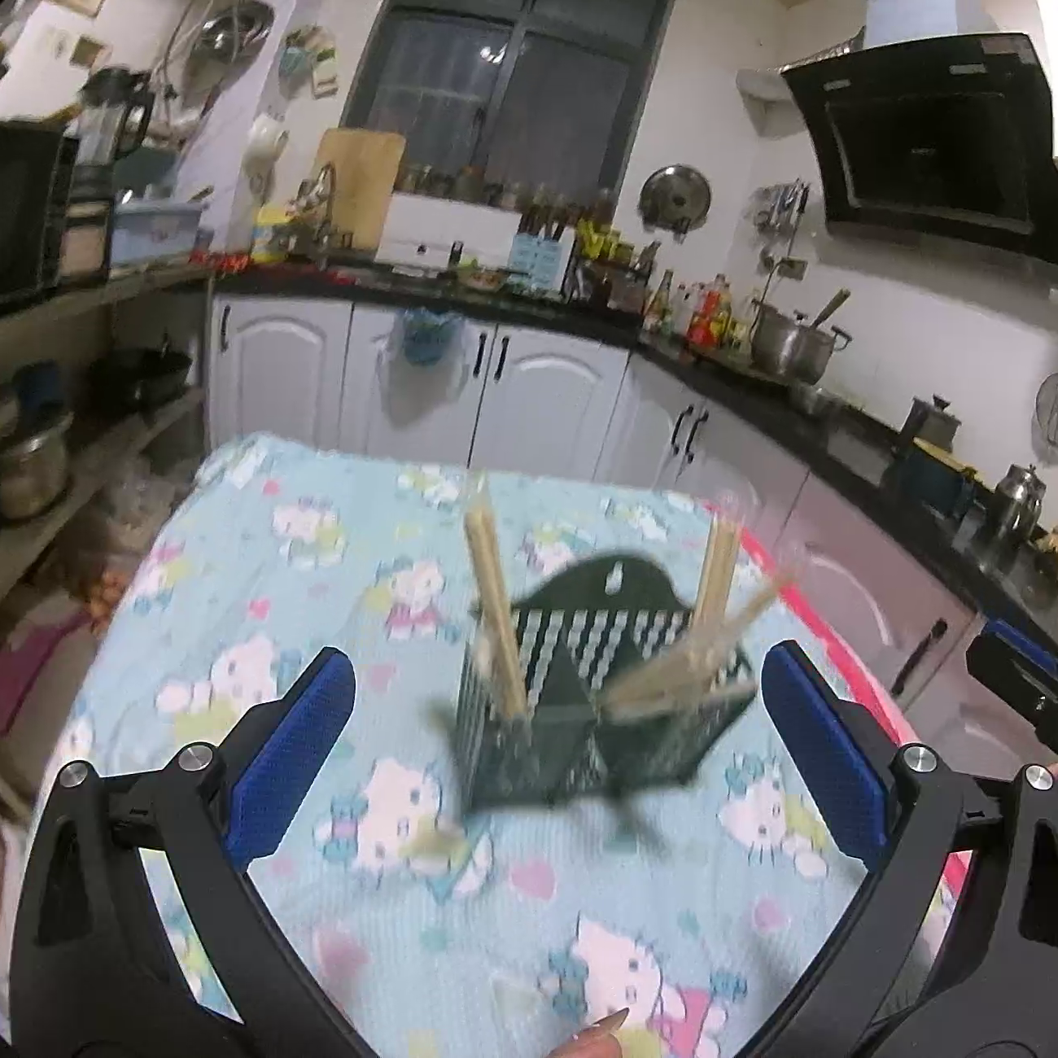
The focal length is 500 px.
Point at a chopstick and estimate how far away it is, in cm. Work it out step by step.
Pixel: (481, 538)
Endpoints: (475, 506), (516, 718)
Span in the image = √((516 − 475)² + (718 − 506)²) = 216 px
Actual span ≈ 11.6 cm
Depth = focal length × actual span / span in the image = 500 × 11.6 / 216 = 26.9 cm
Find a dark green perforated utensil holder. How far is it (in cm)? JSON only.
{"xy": [608, 611], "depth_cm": 32.0}
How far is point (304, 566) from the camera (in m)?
0.45
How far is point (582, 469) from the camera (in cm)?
162.7
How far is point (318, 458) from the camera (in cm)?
63.5
